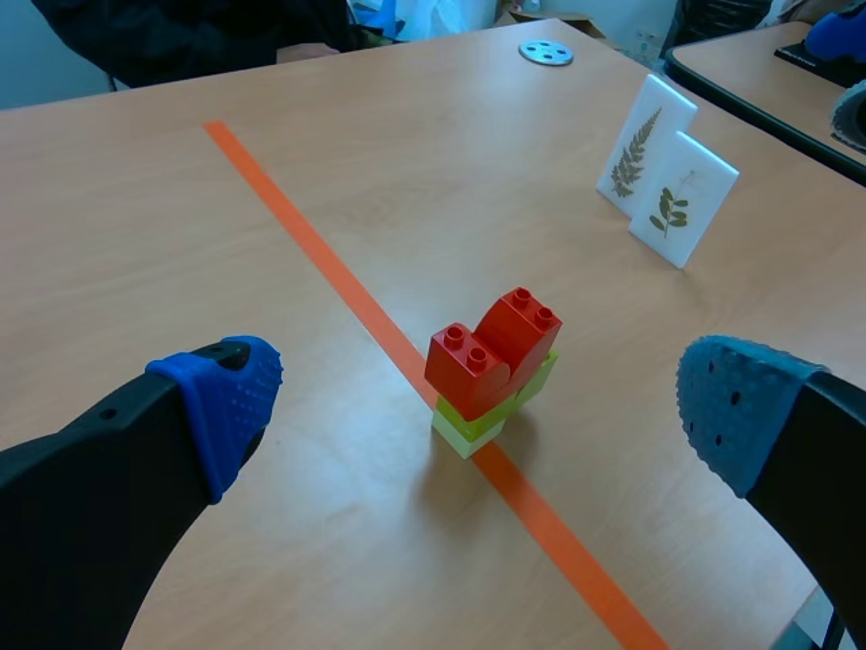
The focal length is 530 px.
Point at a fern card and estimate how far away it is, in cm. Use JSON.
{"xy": [659, 114], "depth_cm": 42.0}
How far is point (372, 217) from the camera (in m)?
0.44
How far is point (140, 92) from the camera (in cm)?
50.8
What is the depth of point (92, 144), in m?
0.45
